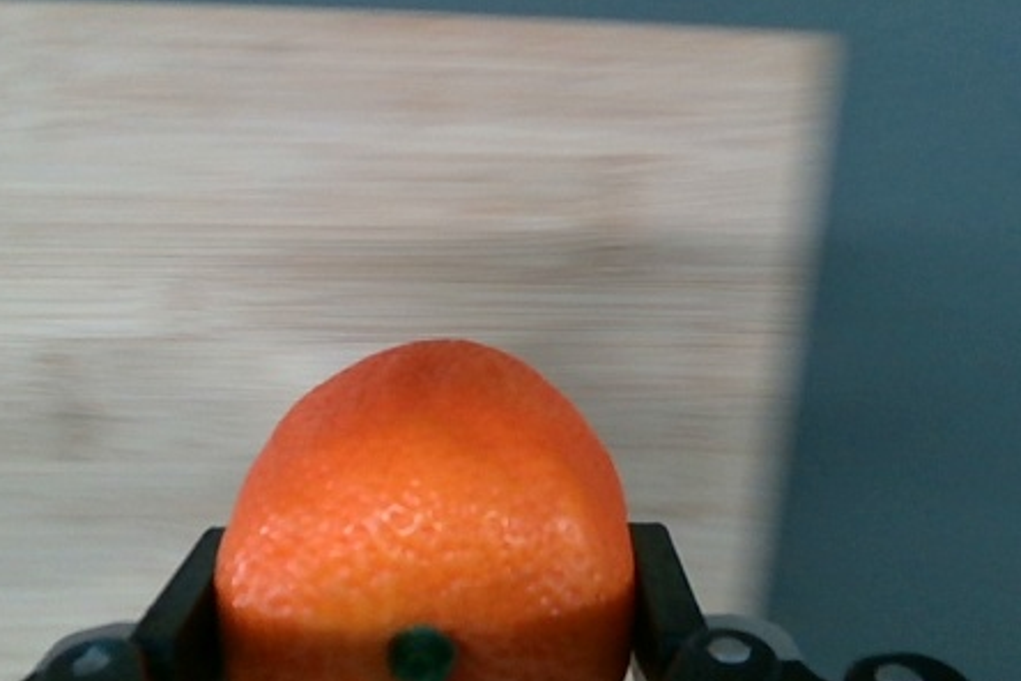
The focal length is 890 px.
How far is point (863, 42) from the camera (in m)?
0.26
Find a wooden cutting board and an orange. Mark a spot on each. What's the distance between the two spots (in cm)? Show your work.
Wooden cutting board: pixel (65, 238), depth ≈ 24.1 cm
Orange: pixel (428, 576), depth ≈ 11.9 cm
Gap across the image ≈ 11.8 cm
Depth gap = 24.1 − 11.9 = 12.2 cm
Straight-line distance = √(gap across the image² + depth gap²) = √(11.8² + 12.2²) = 17.0 cm
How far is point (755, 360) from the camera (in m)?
0.27
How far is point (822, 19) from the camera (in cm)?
25.9
